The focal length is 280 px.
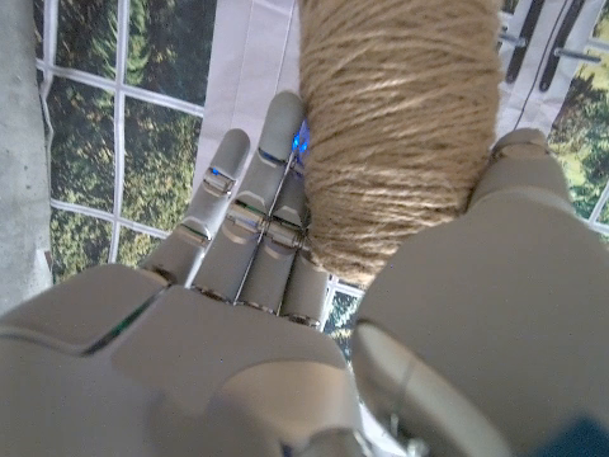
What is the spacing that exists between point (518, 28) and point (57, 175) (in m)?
0.711

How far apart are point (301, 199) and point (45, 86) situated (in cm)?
55.4

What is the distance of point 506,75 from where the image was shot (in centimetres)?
40.2

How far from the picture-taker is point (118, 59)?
1.338ft

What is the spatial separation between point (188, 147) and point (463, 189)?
1.453ft

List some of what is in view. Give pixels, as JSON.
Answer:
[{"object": "twine spool", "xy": [399, 121]}]

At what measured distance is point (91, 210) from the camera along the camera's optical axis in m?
0.476

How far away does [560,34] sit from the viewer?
39.2 centimetres

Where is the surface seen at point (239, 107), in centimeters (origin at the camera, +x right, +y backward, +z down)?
(-10.0, -43.0, -17.0)

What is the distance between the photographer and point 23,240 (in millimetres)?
519

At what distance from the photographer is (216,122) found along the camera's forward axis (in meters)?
0.437

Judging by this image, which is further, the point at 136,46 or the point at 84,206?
the point at 84,206

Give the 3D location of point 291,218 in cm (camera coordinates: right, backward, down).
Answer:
(-0.5, -10.9, -0.3)

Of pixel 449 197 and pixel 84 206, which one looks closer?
pixel 449 197

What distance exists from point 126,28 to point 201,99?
13.1 cm

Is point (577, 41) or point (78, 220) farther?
point (78, 220)

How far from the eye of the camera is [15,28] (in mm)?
413

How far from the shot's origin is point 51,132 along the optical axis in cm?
44.4
